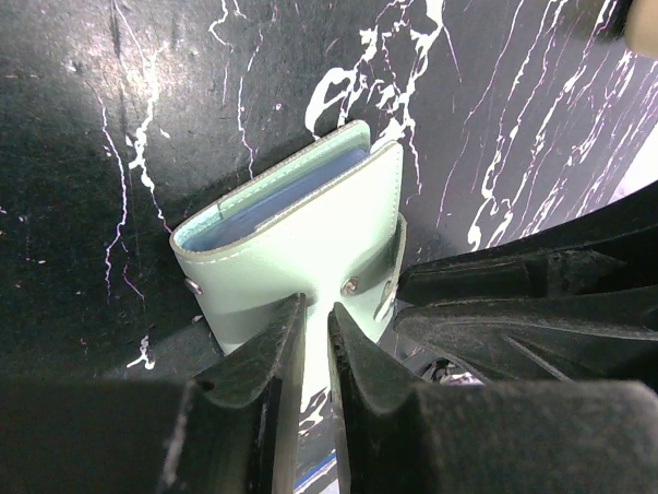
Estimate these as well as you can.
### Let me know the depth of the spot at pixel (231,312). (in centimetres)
I'd estimate 13.2 centimetres.

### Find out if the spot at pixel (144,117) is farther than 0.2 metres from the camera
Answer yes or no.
no

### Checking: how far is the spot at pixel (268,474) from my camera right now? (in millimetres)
Estimated at 66 millimetres.

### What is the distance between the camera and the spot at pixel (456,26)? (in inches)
Looks like 6.0 inches.

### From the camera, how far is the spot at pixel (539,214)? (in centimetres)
Approximately 36.3 centimetres.

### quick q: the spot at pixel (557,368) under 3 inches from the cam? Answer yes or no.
no

